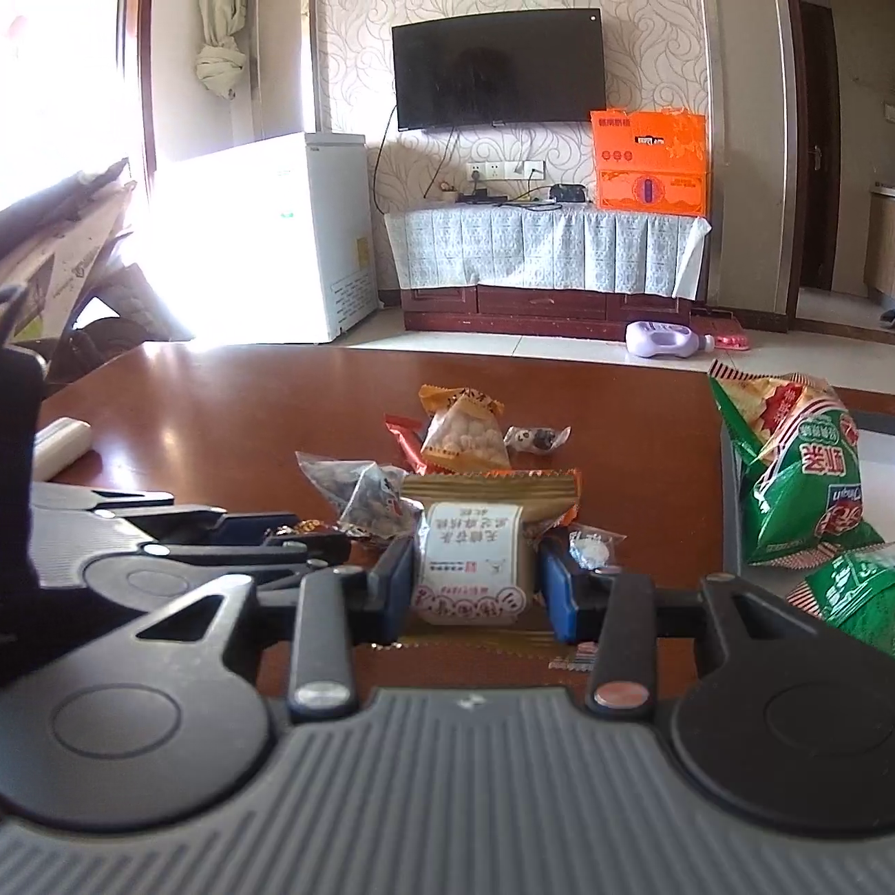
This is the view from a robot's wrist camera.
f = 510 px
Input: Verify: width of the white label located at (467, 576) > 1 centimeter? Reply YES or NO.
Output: YES
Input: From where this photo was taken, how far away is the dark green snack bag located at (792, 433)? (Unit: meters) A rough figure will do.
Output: around 0.23 meters
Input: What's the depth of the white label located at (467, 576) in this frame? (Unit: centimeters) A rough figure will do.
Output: around 11 centimeters
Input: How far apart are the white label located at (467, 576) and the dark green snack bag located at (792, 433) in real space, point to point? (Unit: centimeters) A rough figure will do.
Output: around 21 centimeters
